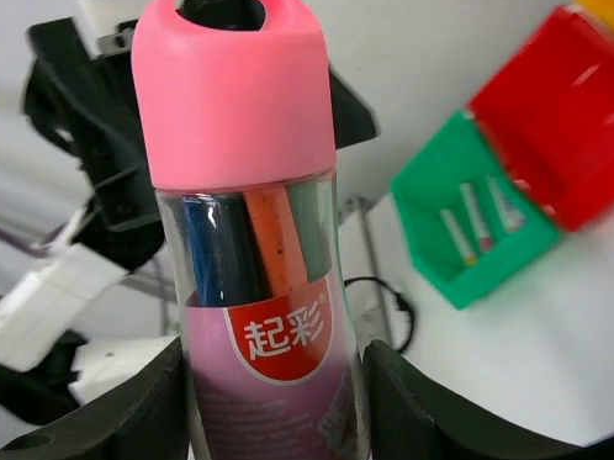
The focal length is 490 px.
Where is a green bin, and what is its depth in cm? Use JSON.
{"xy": [459, 157], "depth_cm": 55.4}
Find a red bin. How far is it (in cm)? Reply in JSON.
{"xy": [576, 116], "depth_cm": 47.9}
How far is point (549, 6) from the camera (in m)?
0.614
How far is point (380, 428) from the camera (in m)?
0.122
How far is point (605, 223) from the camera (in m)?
0.413
